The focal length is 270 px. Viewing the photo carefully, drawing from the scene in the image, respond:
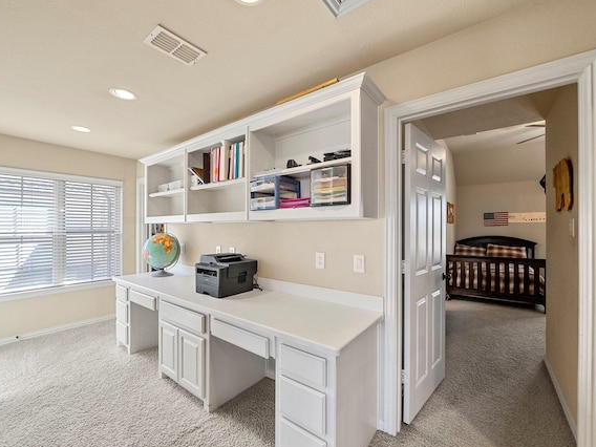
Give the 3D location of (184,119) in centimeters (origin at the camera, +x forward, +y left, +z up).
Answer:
(267, 114, 104)

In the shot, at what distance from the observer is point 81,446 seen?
5.34 ft

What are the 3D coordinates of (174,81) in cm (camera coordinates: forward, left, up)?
(198, 92, 105)

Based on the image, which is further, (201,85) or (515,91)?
(201,85)

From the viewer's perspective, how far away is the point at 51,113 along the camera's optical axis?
2.49 m

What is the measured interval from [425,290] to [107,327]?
12.8ft

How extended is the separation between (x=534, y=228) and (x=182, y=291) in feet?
23.3

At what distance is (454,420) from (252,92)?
2856 millimetres

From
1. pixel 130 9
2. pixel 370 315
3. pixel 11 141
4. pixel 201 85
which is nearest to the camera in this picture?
pixel 130 9

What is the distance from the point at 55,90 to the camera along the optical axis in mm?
2076

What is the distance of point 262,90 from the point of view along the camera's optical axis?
214 cm

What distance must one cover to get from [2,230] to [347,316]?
13.1ft

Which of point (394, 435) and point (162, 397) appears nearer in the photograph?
point (394, 435)

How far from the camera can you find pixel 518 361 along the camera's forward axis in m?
2.76

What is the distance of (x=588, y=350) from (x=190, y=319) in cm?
222

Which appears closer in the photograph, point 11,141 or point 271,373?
point 271,373

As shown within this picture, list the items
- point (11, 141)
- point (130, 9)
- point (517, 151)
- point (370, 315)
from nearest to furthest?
1. point (130, 9)
2. point (370, 315)
3. point (11, 141)
4. point (517, 151)

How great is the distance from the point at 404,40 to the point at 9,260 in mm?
4556

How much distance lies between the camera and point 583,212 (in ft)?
4.12

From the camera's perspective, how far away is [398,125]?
1.76 m

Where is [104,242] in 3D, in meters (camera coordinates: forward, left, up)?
(3.91, 2.87, -0.29)

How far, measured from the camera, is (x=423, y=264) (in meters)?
2.02

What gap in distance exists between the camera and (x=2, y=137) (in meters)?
3.03
